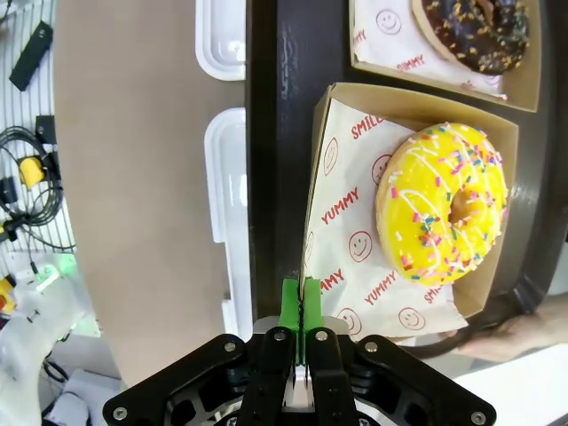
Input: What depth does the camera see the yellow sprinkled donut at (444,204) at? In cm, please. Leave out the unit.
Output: 13.7
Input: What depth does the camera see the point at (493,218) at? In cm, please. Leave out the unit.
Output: 14.7
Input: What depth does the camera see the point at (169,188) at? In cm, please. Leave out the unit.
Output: 44.0
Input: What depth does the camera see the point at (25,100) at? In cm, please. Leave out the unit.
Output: 50.5
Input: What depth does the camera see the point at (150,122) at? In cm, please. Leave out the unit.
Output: 40.8
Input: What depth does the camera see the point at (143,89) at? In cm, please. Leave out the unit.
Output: 39.1
